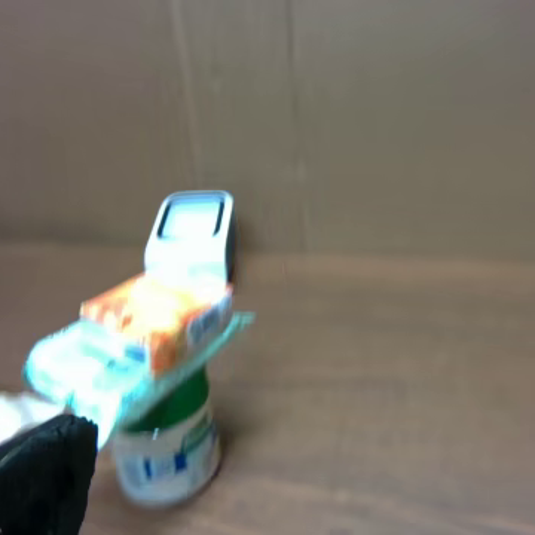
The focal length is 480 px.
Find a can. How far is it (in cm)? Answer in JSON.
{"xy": [167, 446], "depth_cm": 28.2}
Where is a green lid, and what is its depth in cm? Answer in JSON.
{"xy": [179, 406], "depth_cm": 27.9}
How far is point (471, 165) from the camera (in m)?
0.568
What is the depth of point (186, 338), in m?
0.269
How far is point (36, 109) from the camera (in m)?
0.665
